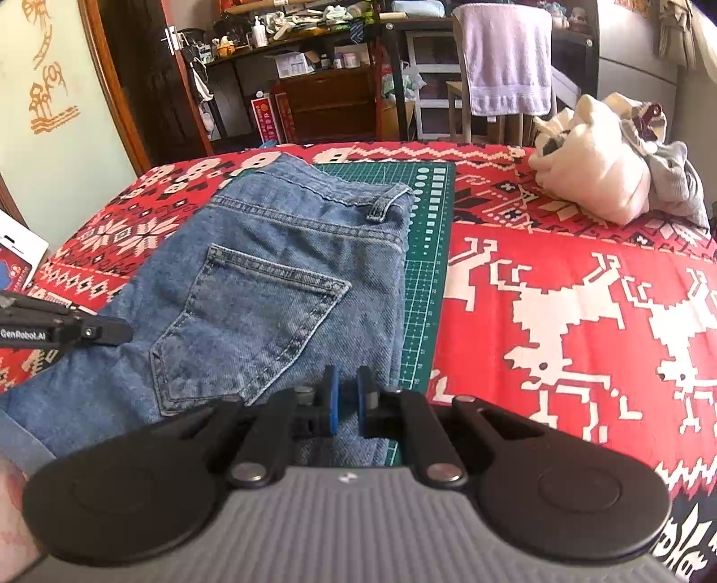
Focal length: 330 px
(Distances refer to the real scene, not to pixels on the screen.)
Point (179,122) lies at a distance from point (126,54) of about 2.2 feet.
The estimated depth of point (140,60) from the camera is 4.7 feet.
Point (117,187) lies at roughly 4.2 feet from the camera.
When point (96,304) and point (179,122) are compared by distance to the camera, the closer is point (96,304).
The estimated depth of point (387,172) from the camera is 1.2 feet.
